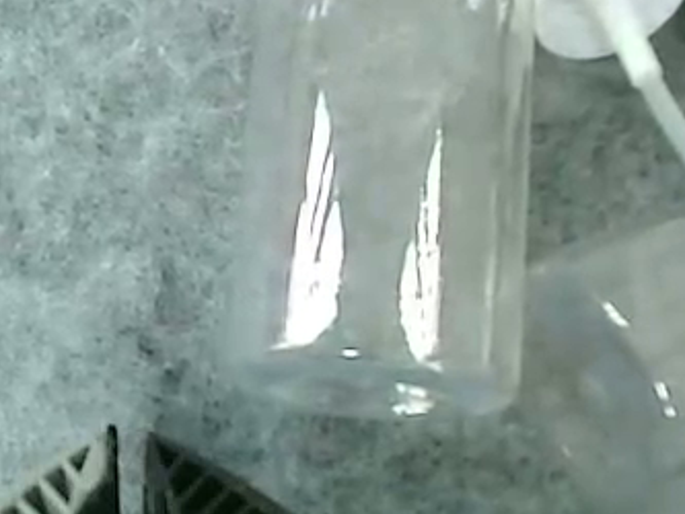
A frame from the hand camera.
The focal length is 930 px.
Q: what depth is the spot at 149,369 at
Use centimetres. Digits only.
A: 14.2
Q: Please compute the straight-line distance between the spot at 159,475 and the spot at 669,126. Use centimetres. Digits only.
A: 10.0
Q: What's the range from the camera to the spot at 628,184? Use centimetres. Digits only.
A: 15.7
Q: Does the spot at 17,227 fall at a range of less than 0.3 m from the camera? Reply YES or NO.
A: YES.
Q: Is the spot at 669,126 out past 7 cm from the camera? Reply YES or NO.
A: YES.
